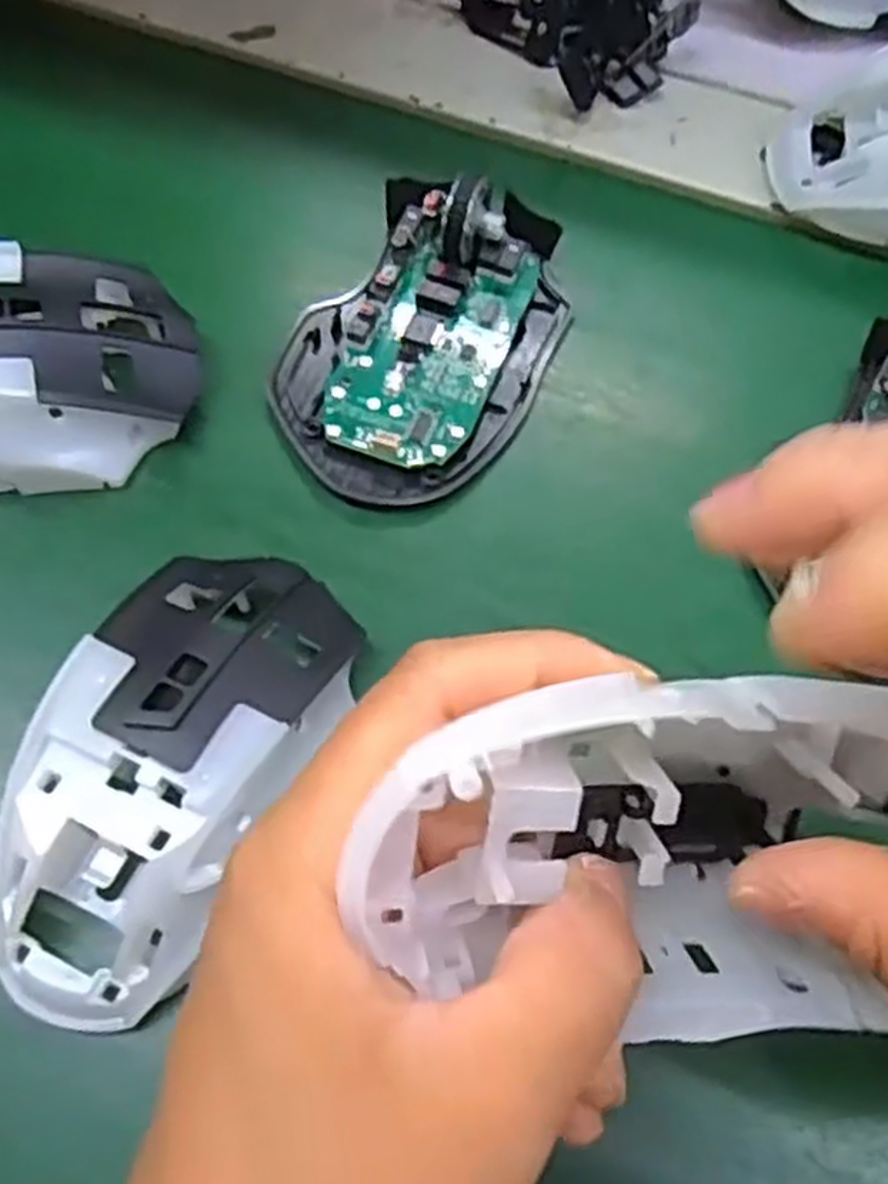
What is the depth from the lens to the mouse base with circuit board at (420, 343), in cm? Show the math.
Edge pixels: (519, 198), (330, 492)
Physical size across the line of sight ≈ 10.3 cm
Size in pixels = √((519 − 330)² + (492 − 198)²) = 350 px
Focal length ≈ 1000 px
Distance from the camera = focal length × physical size ÷ size in pixels = 1000 × 10.3 ÷ 350 = 29.4 cm
